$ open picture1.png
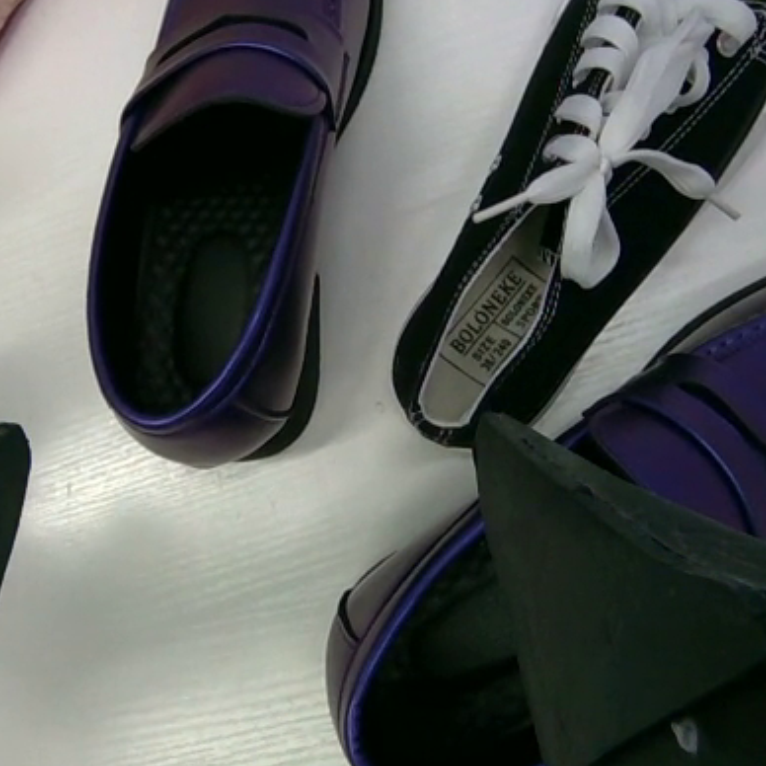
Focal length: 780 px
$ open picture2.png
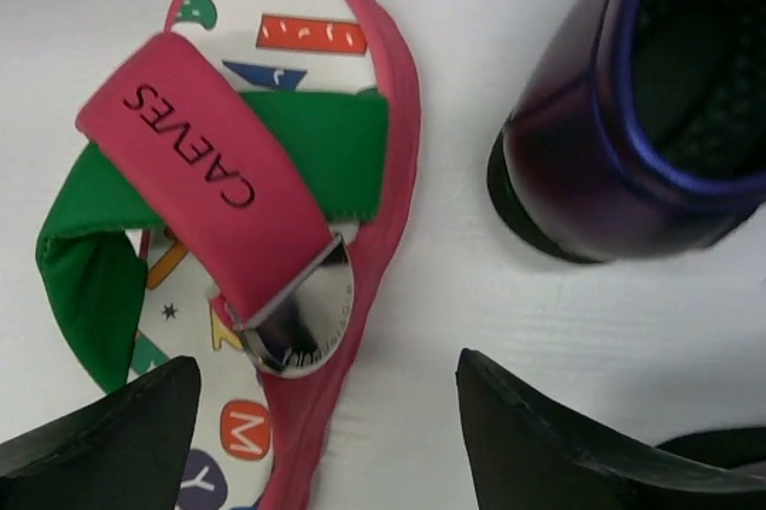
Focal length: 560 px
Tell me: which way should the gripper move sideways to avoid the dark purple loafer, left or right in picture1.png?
right
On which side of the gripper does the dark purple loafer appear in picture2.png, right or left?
right
